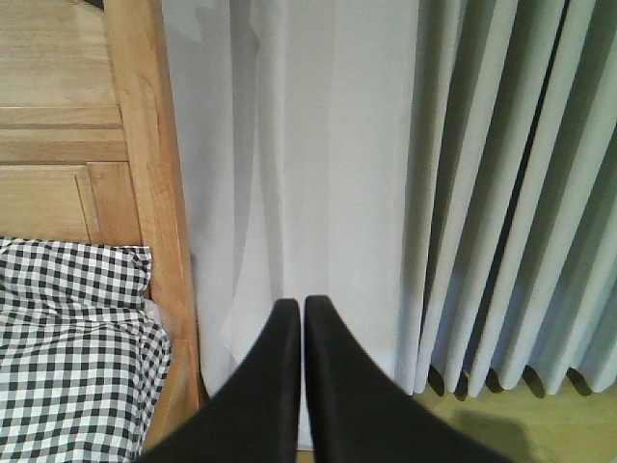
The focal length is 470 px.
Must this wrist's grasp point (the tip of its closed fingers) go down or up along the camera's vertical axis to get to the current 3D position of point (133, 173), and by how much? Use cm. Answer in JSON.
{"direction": "up", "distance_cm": 8.8}

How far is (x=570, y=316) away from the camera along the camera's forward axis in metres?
1.14

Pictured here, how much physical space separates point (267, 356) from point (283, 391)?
1.2 centimetres

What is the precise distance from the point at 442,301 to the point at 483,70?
0.51m

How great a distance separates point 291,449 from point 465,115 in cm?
92.6

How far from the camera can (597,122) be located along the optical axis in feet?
2.99

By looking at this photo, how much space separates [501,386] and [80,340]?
3.459 ft

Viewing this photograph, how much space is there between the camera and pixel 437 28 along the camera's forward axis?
0.83 m

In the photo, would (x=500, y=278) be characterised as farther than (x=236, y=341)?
Yes

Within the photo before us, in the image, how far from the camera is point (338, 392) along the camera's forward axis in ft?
0.25

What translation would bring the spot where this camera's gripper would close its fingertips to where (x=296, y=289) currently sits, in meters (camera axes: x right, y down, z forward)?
(-0.003, 0.116, 0.762)

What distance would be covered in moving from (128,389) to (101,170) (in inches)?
12.79

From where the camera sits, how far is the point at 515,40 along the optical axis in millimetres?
874

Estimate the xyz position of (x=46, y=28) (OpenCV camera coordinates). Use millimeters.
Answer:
(-337, -246, 645)

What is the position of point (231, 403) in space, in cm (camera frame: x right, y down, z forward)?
(-1.0, 2.9, 7.3)

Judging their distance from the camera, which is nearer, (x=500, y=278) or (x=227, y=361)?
(x=227, y=361)

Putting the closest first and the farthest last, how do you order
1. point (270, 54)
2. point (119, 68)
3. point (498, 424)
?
point (119, 68) → point (270, 54) → point (498, 424)

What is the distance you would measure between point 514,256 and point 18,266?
3.074 feet

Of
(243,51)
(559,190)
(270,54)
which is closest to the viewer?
(270,54)

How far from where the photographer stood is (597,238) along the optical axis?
104.9cm

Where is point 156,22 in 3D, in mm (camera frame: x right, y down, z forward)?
(-193, -258, 657)

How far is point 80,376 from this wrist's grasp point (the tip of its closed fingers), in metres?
0.59

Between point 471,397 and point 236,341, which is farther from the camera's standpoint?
point 471,397

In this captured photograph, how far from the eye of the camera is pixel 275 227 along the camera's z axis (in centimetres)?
83.9

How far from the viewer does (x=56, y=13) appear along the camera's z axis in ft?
2.10

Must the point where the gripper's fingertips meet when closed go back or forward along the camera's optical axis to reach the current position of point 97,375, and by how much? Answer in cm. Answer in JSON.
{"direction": "forward", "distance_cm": 49.3}

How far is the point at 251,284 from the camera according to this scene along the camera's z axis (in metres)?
0.92
